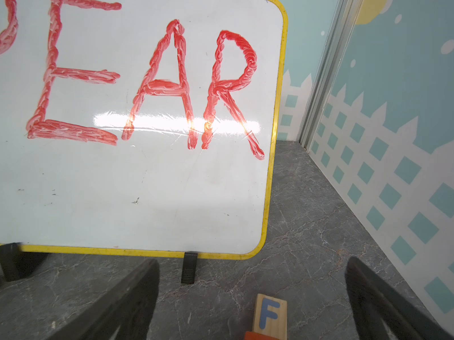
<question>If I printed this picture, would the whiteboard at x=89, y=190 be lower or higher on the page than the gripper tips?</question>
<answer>higher</answer>
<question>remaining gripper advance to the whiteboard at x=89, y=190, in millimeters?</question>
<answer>96 millimeters</answer>
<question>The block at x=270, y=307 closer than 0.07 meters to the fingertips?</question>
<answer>no</answer>
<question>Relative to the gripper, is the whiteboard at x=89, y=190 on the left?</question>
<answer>yes</answer>
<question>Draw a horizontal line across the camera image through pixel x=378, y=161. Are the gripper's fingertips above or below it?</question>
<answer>below</answer>
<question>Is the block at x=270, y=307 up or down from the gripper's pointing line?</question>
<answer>down</answer>
